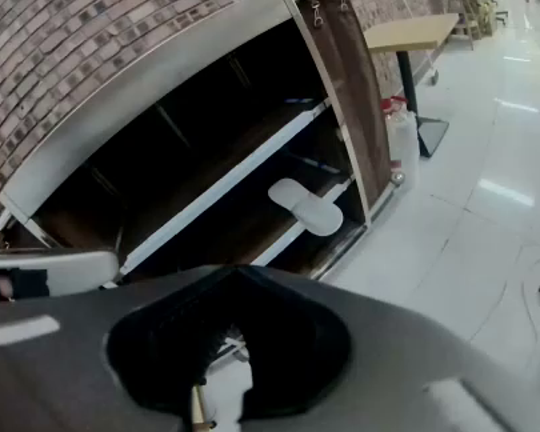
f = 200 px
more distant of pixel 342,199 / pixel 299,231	pixel 342,199
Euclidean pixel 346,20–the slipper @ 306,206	59.6 centimetres
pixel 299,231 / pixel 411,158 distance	74.8 centimetres
